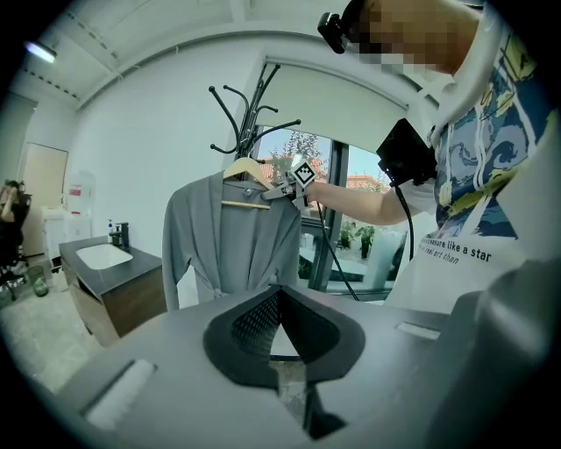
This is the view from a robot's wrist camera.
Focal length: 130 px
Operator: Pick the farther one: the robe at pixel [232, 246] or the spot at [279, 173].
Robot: the spot at [279, 173]
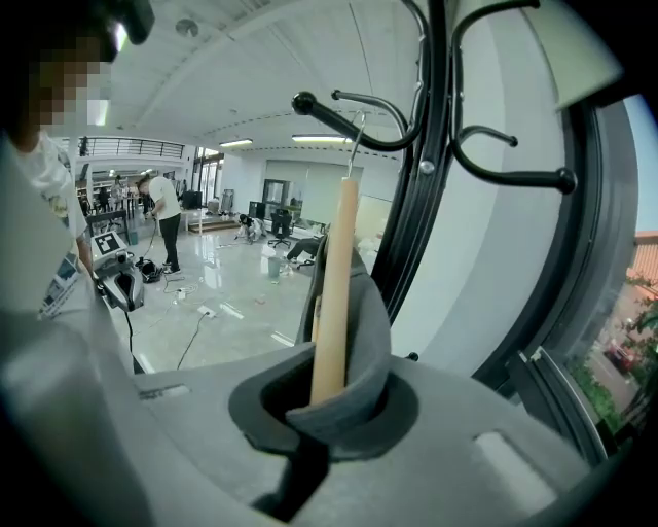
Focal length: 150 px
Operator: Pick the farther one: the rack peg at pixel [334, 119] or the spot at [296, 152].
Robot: the spot at [296, 152]
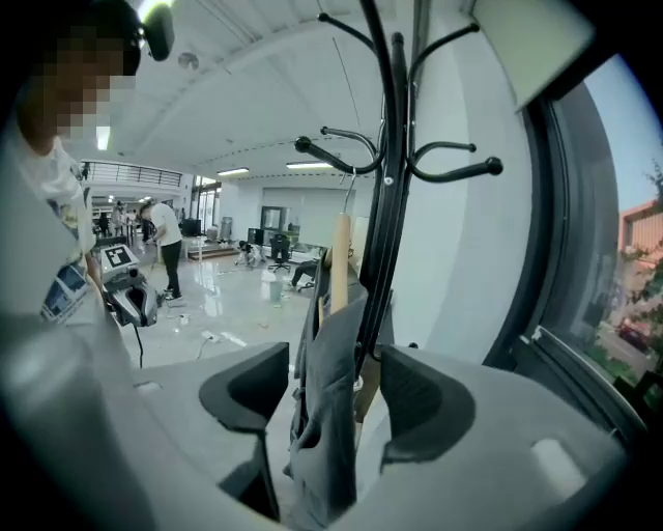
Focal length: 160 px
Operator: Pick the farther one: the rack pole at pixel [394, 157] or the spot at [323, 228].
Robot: the spot at [323, 228]
